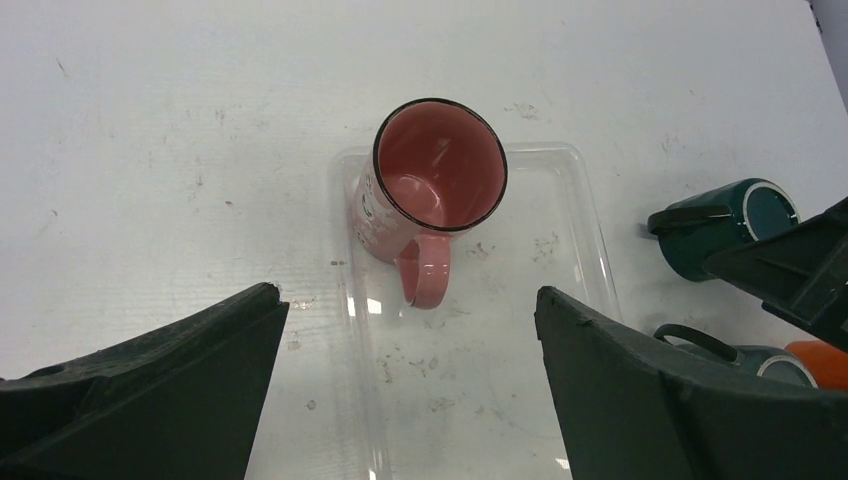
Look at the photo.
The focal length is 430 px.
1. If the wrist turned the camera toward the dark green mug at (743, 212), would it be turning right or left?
Right
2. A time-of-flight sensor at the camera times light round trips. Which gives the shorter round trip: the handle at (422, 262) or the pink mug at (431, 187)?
The handle
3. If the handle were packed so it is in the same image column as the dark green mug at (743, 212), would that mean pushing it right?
Yes
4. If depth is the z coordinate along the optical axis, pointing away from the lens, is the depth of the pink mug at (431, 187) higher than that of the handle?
Yes
